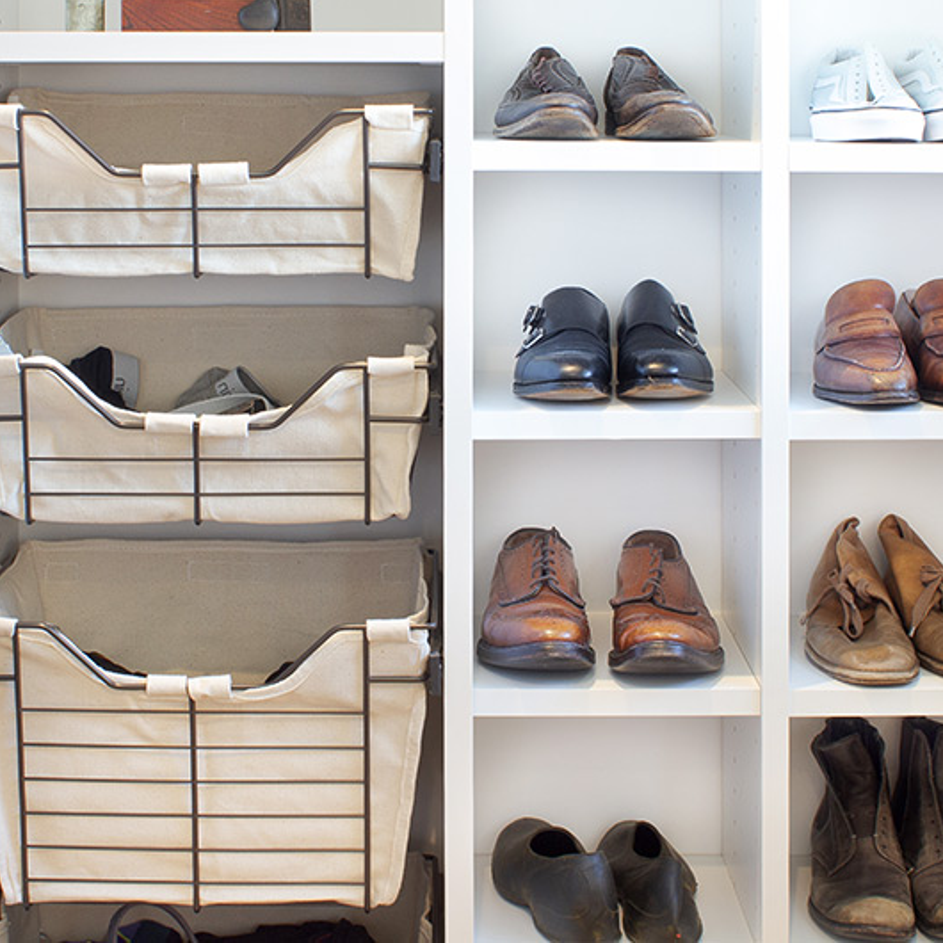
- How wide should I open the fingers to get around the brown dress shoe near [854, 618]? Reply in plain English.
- Maybe 0.10 meters.
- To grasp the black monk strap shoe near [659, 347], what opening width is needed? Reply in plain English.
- Looks like 0.09 meters.
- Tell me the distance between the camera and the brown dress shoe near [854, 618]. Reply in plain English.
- Approximately 2.08 meters.
